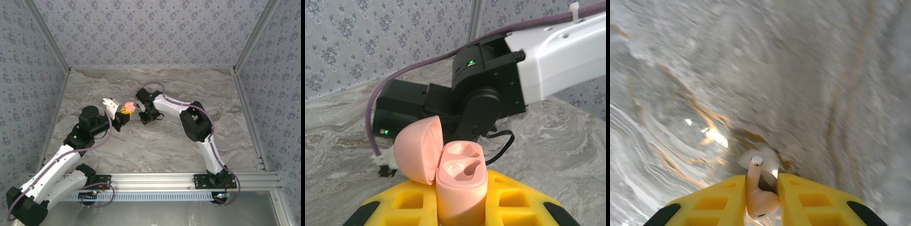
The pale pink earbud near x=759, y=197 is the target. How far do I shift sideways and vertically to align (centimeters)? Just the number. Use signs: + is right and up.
[-0.2, -0.2]

